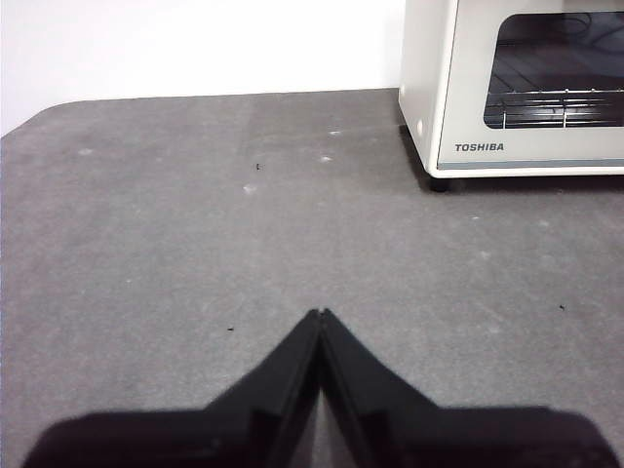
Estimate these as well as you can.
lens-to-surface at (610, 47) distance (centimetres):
33.3
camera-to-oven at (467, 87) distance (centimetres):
35.3
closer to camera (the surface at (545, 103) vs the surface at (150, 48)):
surface at (545, 103)
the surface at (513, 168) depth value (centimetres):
39.2
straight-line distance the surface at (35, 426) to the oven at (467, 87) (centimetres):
36.4
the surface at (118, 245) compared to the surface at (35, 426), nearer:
surface at (35, 426)
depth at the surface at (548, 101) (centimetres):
35.9
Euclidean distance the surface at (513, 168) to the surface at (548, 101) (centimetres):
6.0
